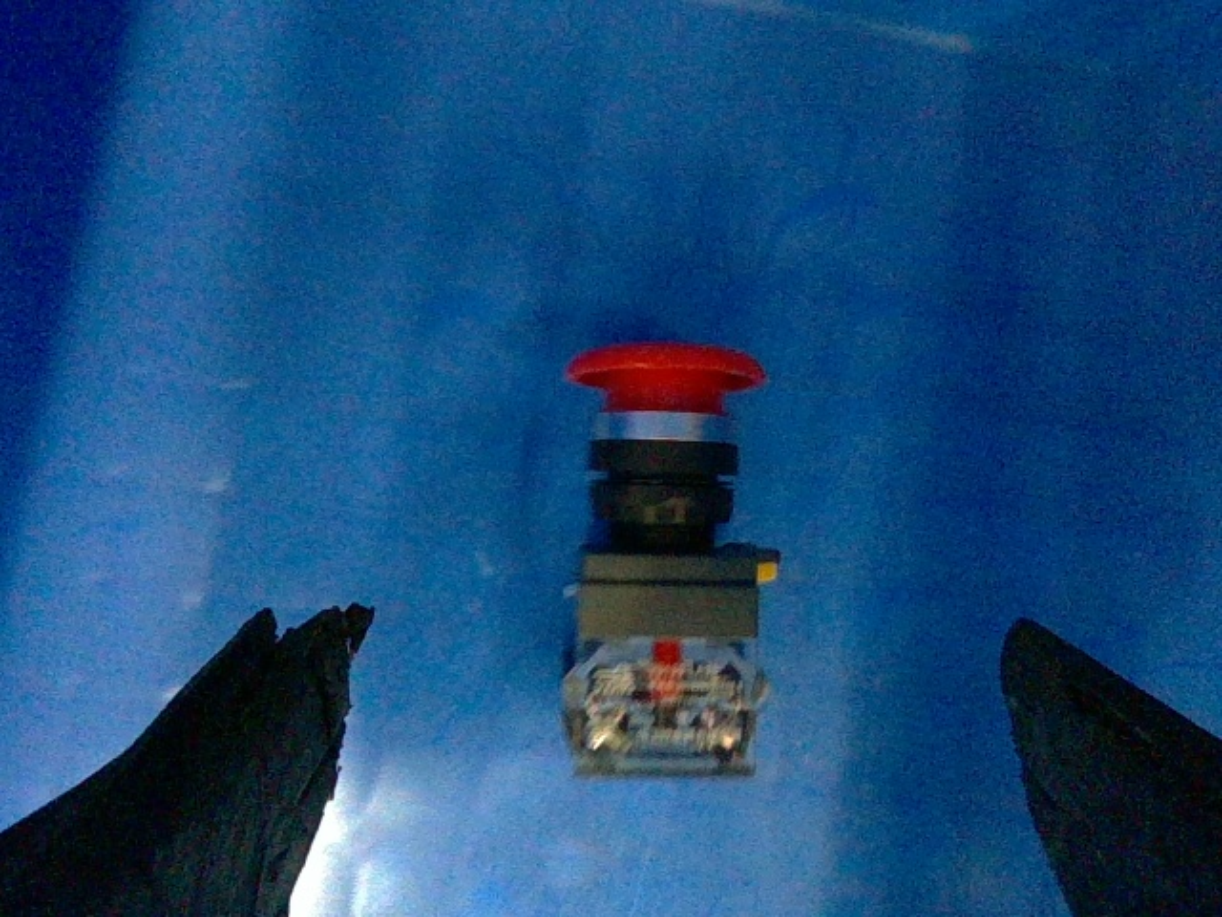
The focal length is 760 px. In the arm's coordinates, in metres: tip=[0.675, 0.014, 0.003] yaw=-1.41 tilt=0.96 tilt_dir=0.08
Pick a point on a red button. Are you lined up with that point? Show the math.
Red button: pixel (661, 554)
Where the gripper would land if lowered straight down: (620, 694)
Error right in the picture ≈ 0.007 m
Error up in the picture ≈ 0.027 m
Picture right, in the arm's axes = (cos(yaw), sin(yaw)) = (cos(-1.41), sin(-1.41)) = (0.160, -0.987)
Picture up, in the arm's axes = (-sin(yaw), cos(yaw)) = (0.987, 0.160)
Move = error right × picture right + error up × picture up = 0.007 × (0.160, -0.987) + 0.027 × (0.987, 0.160) = (0.028, -0.003) m
Goal = tip + move = (0.675, 0.014) + (0.028, -0.003) = (0.703, 0.011) m
Distance to move = √(0.028² + (-0.003)²) = 0.028 m
Lined up (within 0.02 m)? 0.028 ≥ 0.02, so no
